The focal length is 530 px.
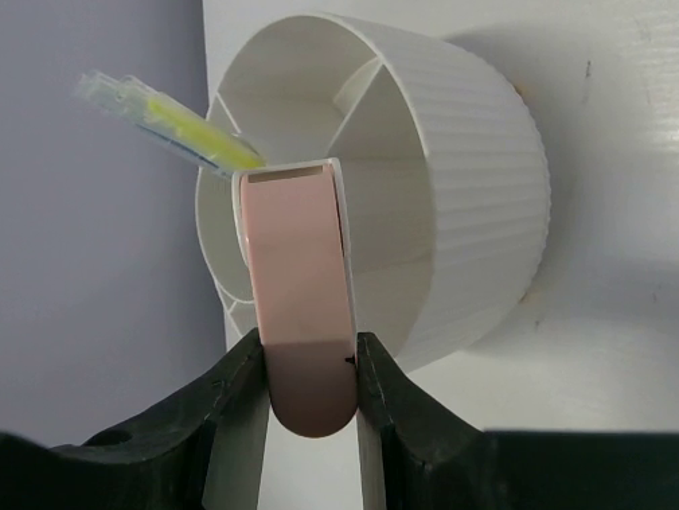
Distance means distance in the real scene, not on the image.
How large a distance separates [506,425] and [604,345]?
67 millimetres

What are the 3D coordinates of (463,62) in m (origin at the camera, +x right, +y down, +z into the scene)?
(0.045, -0.070, 0.196)

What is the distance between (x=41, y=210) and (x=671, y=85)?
407mm

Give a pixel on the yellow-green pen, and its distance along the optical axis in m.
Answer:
(168,116), 0.153 m

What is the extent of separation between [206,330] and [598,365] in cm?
36.4

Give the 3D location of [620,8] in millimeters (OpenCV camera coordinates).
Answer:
(103, -90, 197)

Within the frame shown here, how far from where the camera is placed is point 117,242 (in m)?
0.439

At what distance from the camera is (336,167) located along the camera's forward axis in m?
0.126

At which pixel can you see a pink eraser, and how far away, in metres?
(296, 280), 0.122 metres

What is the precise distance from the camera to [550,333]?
0.232 m

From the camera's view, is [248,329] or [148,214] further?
[148,214]

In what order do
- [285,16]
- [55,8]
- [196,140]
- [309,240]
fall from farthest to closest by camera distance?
[55,8] > [285,16] > [196,140] > [309,240]

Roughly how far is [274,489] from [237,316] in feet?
0.809

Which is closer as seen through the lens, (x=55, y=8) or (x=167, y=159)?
(x=55, y=8)

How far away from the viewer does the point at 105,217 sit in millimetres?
431

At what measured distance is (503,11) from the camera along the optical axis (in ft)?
0.760

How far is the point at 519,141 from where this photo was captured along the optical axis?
7.52 inches

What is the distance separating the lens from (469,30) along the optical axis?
0.245 metres

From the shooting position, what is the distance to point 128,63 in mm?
431
